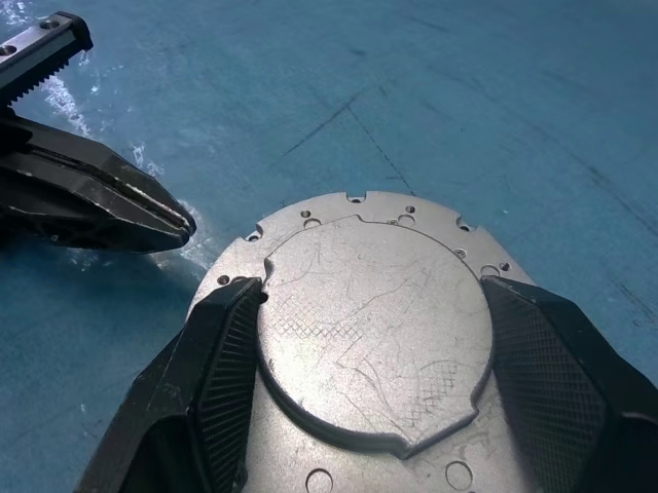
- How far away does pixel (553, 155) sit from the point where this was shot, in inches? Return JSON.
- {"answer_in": 7.9}
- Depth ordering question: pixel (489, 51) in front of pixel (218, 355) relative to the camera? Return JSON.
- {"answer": false}
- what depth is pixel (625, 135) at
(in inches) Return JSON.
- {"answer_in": 8.3}
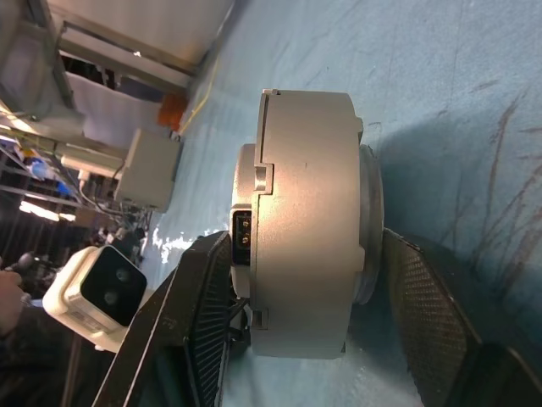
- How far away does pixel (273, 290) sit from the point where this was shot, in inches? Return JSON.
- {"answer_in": 3.5}
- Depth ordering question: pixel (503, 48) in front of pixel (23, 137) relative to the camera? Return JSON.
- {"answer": true}
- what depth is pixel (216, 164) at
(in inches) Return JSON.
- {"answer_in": 18.4}
